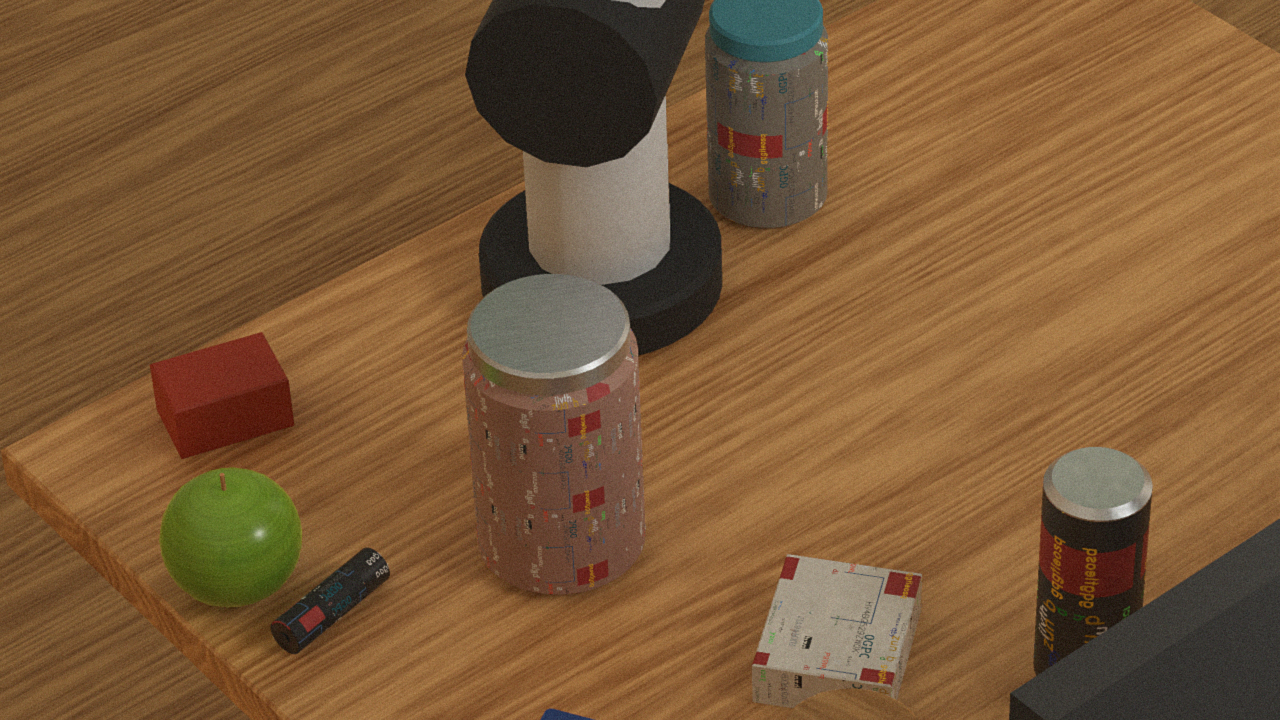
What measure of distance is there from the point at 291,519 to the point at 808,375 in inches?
12.72

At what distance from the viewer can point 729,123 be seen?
2.088m

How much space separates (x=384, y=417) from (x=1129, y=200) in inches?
18.46

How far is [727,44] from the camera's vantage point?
2.057m

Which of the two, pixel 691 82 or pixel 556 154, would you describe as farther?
pixel 691 82

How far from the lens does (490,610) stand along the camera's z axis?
1898mm

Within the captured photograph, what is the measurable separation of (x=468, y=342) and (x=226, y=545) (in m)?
0.166

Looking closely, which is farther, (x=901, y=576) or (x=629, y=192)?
(x=629, y=192)

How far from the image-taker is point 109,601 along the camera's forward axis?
2.984 m

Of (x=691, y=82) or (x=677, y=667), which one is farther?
(x=691, y=82)

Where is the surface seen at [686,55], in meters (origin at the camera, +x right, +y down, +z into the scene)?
(0.046, -0.298, 3.546)

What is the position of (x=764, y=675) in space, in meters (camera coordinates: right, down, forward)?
(0.063, 0.159, 1.826)

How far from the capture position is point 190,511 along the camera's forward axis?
6.134ft

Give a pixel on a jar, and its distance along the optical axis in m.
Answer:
[555,434], 1.825 m

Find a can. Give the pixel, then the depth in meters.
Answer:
(1089, 549), 1.759 meters

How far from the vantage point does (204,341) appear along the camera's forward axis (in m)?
3.236

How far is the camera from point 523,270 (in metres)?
2.058

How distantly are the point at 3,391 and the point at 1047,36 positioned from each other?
124.9cm

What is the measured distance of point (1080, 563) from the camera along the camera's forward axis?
176.7 centimetres
